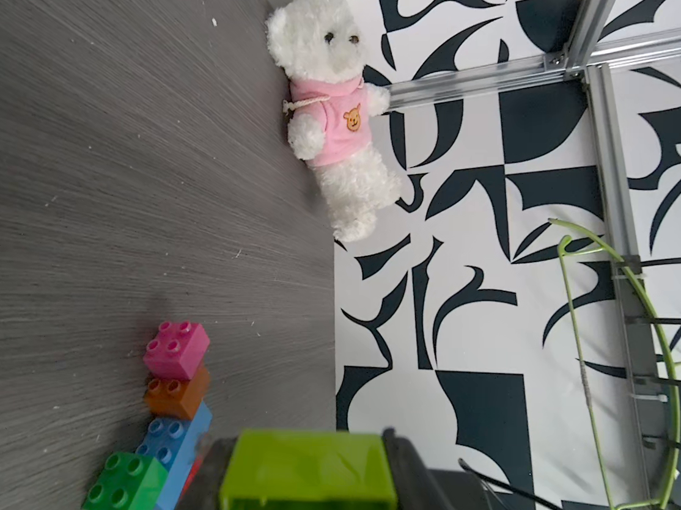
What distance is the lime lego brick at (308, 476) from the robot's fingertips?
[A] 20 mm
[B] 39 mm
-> A
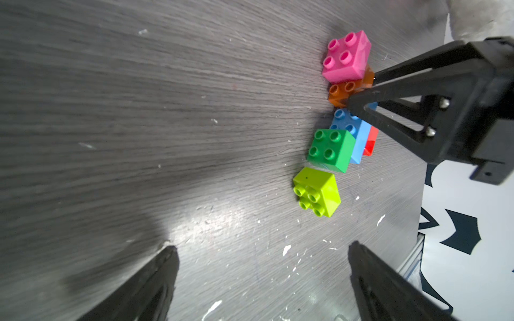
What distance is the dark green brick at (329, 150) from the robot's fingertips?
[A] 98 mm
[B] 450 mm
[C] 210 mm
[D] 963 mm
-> A
